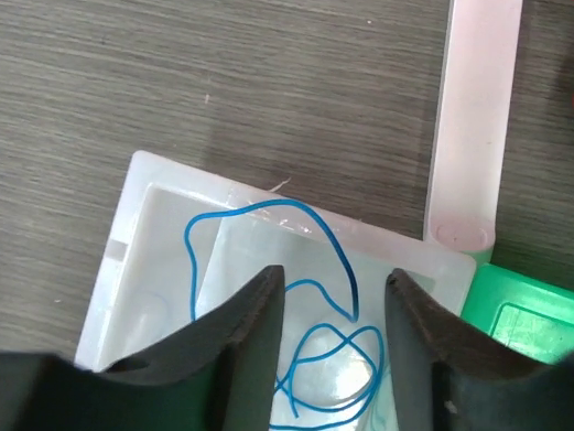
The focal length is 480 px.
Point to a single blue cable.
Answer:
[255,206]

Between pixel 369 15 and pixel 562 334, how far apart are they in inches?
6.51

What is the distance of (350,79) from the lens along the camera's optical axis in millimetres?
229

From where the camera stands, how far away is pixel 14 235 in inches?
10.58

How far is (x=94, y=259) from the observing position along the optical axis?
0.259m

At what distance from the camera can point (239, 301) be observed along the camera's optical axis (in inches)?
4.41

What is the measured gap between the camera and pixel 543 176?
0.210 m

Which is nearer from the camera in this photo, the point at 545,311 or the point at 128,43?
the point at 545,311

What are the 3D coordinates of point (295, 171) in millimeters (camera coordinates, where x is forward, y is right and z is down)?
(235, 5, -22)

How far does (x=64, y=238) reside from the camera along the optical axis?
26.3 cm

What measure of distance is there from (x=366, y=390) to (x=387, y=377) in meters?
0.016

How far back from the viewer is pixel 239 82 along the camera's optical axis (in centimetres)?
24.1

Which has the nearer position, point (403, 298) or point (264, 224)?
point (403, 298)

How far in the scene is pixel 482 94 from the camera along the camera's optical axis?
7.83 inches

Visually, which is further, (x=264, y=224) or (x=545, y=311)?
(x=264, y=224)

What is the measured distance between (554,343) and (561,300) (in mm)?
14

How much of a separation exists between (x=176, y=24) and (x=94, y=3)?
4.6 cm

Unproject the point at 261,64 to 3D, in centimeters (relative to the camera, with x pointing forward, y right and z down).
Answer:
(23.8, -1.2, -7.4)
